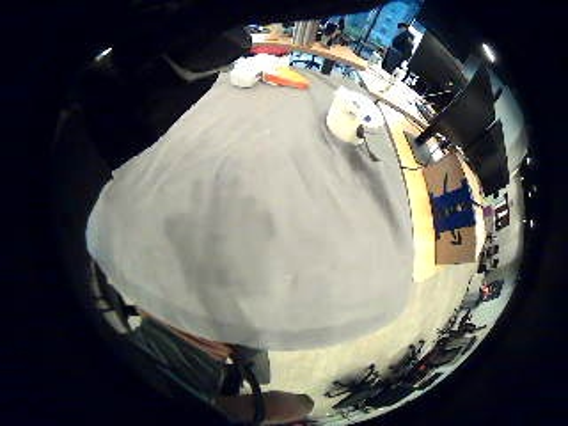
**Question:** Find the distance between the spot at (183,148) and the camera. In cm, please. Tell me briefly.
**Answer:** Roughly 23.1 cm from the viewpoint.

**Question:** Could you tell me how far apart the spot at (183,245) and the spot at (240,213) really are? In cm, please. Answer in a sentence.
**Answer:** My estimate is 10.9 cm.

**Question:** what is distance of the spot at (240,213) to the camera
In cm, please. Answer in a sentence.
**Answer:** It's 20.8 cm away.

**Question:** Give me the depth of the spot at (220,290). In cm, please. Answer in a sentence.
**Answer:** I'd say 16.4 cm.

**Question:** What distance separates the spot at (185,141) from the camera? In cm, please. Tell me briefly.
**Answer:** About 23.7 cm from the camera.

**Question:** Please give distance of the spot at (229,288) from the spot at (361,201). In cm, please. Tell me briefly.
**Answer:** Around 27.1 cm, point to point.

